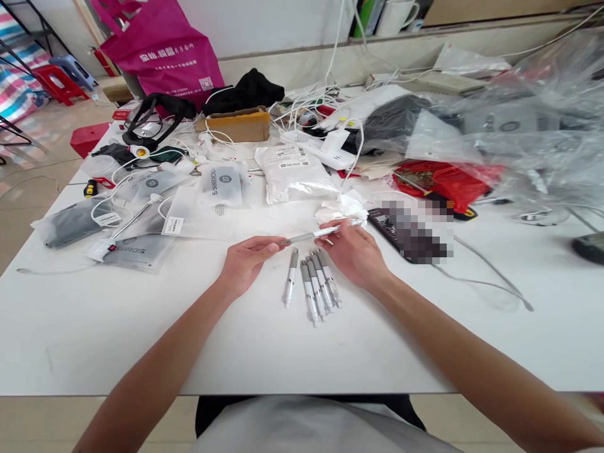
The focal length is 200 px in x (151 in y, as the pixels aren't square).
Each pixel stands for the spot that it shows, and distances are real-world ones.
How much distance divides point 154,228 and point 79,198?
28.5 cm

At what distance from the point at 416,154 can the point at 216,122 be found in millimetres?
519

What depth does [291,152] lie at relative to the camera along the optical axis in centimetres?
52.3

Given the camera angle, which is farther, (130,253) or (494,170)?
(494,170)

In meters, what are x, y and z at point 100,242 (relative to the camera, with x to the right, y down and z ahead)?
(-0.401, 0.041, 0.309)

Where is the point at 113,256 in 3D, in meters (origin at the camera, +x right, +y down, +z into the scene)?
(-0.381, 0.083, 0.319)

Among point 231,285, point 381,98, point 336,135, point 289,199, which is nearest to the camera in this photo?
point 231,285

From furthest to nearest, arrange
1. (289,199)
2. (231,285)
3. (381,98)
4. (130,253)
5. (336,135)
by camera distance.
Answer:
(381,98), (336,135), (289,199), (130,253), (231,285)

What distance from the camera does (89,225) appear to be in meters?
0.347

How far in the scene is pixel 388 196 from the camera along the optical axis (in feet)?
1.714

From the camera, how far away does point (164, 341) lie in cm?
24.6

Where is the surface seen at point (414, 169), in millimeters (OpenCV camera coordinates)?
(256, -178, 556)

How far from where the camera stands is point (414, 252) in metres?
0.468

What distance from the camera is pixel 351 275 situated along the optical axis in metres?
0.354

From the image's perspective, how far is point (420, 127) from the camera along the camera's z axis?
0.555m

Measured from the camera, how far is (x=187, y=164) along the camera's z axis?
496mm

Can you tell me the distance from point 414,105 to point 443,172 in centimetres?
21.9

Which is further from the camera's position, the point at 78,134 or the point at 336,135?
the point at 78,134

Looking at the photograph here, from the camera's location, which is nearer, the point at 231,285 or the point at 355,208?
the point at 231,285

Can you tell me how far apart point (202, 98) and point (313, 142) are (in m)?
0.456

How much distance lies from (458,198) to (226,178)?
1.598ft

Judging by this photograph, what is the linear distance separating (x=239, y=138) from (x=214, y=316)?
2.111ft

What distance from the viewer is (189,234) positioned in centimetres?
37.0
